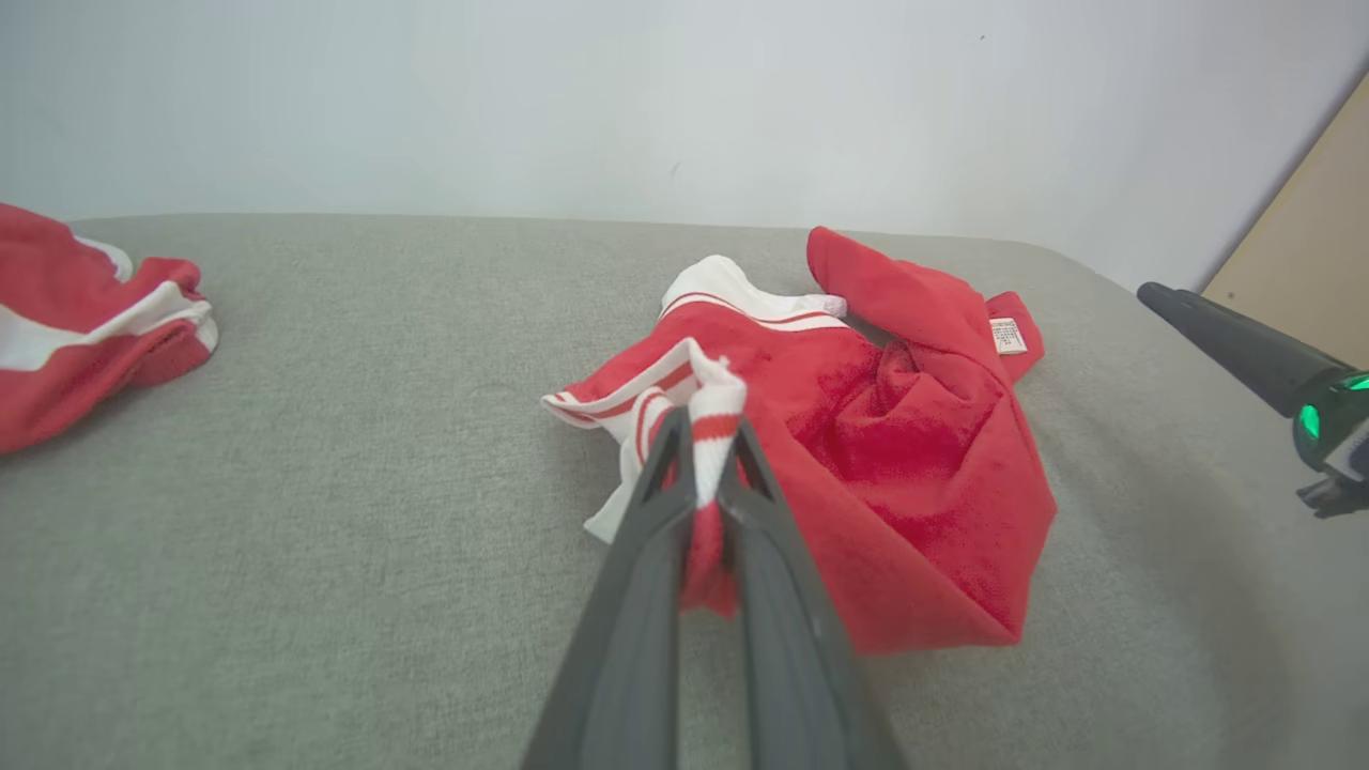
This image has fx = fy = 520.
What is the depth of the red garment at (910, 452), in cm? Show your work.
True size ≈ 21.5 cm
Endpoints: (673, 286), (1042, 545)
Size in the image = sqrt((1042 - 673)^2 + (545 - 286)^2) = 451 px
Depth = focal length * true size / size in the image = 520 * 21.5 / 451 = 24.8 cm
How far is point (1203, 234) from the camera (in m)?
1.018
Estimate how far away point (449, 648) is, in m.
0.166
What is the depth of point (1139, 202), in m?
0.909
